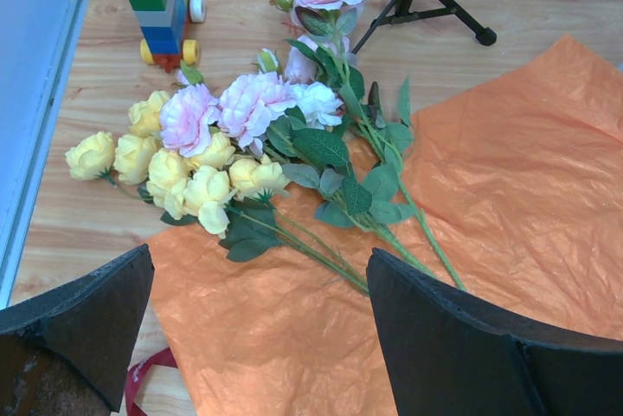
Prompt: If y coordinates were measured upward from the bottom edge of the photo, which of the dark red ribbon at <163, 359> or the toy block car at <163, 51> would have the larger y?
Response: the toy block car

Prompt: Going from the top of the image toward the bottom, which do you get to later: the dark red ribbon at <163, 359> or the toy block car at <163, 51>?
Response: the dark red ribbon

